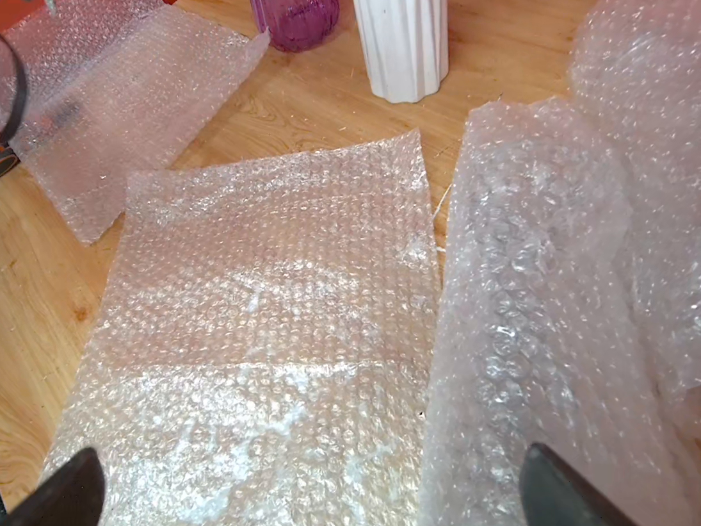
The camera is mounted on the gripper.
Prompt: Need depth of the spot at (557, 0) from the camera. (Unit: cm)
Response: 46.7cm

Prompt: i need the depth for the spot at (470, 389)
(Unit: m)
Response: 0.210m

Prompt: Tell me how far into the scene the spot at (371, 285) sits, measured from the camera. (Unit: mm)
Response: 347mm

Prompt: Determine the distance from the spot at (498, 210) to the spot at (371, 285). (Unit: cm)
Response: 12.6cm

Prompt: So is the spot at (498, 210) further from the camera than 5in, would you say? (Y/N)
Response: Y

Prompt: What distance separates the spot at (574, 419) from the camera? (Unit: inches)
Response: 7.5in

